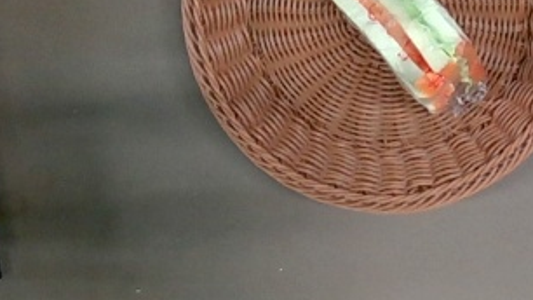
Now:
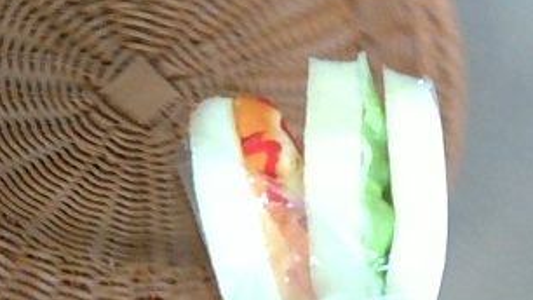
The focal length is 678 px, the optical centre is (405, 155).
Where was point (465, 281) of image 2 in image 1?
out of view
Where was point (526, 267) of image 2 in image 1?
out of view
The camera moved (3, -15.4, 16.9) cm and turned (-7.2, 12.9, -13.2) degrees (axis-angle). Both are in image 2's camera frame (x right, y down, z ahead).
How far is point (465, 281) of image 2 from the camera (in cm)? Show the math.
In image 1: out of view, so can't triangulate
Depth: about 40.0 cm
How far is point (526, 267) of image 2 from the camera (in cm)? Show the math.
In image 1: out of view, so can't triangulate
Depth: about 40.0 cm
